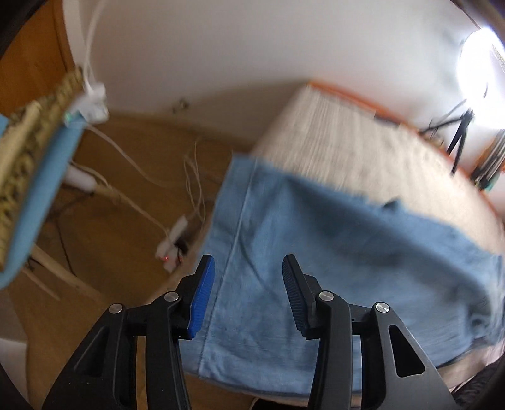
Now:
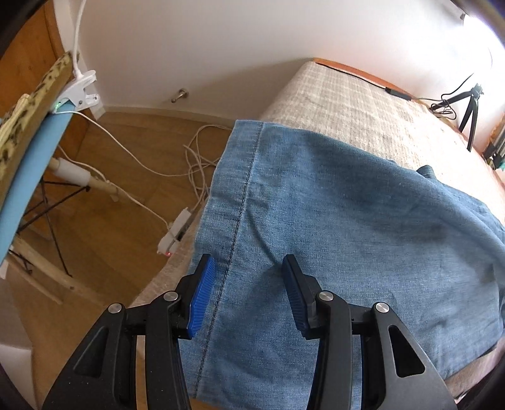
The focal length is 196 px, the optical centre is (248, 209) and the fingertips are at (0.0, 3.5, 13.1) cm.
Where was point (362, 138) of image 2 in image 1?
[341, 170]
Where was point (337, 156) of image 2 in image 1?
[310, 197]
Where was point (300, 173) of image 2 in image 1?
[280, 208]
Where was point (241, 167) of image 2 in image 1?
[236, 202]
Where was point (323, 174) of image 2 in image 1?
[298, 210]
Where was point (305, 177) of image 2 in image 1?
[284, 212]
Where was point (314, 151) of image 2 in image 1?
[293, 192]
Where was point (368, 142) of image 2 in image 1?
[346, 174]
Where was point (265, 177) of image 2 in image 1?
[254, 211]
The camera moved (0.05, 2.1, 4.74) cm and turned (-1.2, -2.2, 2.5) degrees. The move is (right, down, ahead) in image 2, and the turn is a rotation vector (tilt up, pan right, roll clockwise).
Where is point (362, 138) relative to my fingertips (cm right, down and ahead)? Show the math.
Match in image 1: (341, 170)
Lens distortion: too large to triangulate
Depth ≈ 18.5 cm
Right of the camera ≈ 13.1 cm
Down from the camera ≈ -8.1 cm
From the fingertips = (right, down, depth) - fingertips = (13.1, -8.1, 18.5) - (0.0, 3.5, 13.1) = (13.1, -11.6, 5.4) cm
If I closed now, would that point be between the fingertips? no
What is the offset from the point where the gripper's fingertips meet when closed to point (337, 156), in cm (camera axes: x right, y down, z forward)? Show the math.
Match in image 1: (310, 197)
Lens distortion: too large to triangulate
Depth ≈ 14.5 cm
Right of the camera ≈ 7.3 cm
Down from the camera ≈ -4.3 cm
From the fingertips = (right, down, depth) - fingertips = (7.3, -4.3, 14.5) - (0.0, 3.5, 13.1) = (7.3, -7.8, 1.4) cm
If I closed now, would that point be between the fingertips? no
